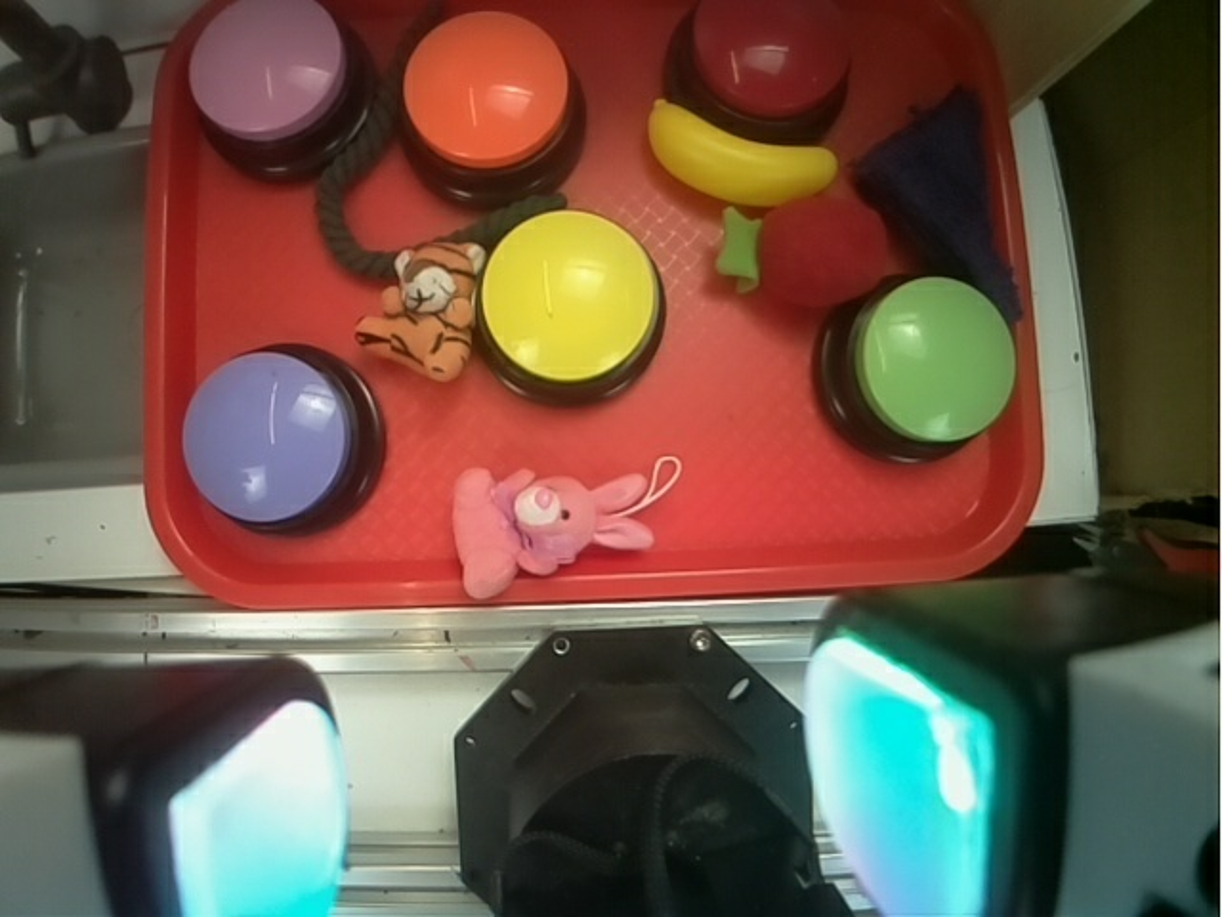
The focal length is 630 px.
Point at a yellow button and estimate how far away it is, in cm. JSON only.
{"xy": [568, 298], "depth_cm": 26.0}
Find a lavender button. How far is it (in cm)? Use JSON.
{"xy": [273, 434], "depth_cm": 25.8}
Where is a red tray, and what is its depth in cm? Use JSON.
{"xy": [287, 574], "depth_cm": 28.4}
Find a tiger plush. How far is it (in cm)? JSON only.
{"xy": [428, 308], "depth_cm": 26.3}
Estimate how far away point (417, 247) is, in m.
0.277
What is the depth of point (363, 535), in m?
0.289
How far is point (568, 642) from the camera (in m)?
0.270
